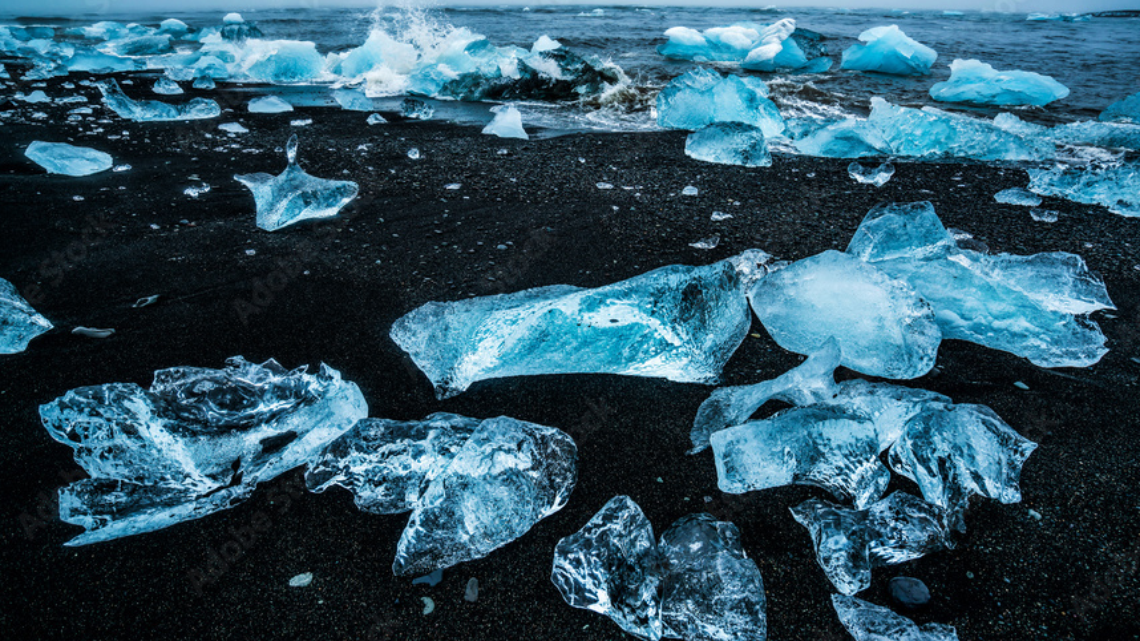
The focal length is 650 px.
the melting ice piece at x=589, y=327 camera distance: 1.58 meters
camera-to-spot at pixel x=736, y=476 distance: 1.31 meters
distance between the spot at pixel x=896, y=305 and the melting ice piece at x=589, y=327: 0.80 meters
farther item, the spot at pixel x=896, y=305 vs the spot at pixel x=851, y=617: the spot at pixel x=896, y=305
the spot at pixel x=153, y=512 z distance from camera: 1.24 meters
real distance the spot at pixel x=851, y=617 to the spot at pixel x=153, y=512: 1.28 meters
